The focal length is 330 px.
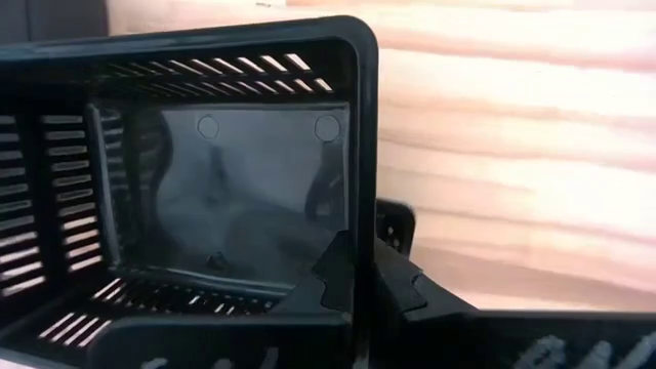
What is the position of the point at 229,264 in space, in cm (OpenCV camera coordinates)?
(-5.9, 4.8, 20.0)

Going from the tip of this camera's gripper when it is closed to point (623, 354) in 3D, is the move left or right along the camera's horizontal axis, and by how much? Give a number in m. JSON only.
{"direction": "right", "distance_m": 0.021}

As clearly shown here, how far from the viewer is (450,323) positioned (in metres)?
0.046

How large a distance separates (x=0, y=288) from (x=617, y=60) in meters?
0.350

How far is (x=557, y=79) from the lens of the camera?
0.185 meters

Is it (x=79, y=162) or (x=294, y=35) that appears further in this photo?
(x=79, y=162)

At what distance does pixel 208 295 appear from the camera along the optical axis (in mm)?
194

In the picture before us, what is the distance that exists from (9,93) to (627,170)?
0.324 m

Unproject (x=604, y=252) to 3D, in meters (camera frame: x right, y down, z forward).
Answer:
(0.158, 0.038, 0.186)

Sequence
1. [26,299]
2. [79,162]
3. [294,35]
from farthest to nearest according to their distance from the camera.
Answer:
[79,162] > [26,299] > [294,35]

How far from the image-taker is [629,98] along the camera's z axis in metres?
0.177

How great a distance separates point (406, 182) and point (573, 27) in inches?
4.93

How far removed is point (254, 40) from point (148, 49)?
0.126 ft

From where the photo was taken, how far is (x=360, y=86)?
83mm

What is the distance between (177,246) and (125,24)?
0.175 m

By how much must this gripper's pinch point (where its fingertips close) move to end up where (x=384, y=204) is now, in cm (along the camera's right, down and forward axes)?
(2.6, -0.7, 9.9)

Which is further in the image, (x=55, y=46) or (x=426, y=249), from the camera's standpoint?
(x=426, y=249)

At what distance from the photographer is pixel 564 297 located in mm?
193

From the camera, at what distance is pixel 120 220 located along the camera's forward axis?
21.6 cm

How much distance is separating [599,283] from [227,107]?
0.772 ft

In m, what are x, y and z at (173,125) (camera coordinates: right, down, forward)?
(-0.091, -0.036, 0.195)

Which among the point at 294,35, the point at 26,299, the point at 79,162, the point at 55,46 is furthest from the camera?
the point at 79,162

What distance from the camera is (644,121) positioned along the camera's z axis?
6.95 inches

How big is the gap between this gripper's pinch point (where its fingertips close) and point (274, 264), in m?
0.096

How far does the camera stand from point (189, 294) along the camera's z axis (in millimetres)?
197

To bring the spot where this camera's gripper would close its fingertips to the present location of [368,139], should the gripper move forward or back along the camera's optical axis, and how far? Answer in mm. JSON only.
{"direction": "back", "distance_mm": 26}
